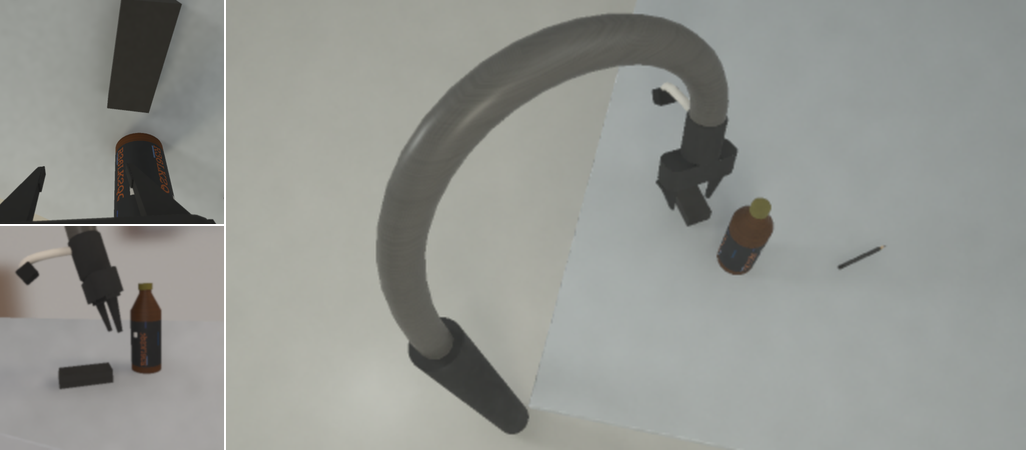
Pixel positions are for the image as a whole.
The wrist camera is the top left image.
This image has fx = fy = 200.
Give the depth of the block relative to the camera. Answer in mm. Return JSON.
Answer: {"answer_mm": 175}
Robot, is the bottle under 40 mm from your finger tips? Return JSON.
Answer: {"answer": false}
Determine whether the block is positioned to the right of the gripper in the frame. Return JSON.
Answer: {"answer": true}
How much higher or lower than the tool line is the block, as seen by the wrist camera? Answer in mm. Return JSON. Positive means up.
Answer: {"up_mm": 84}
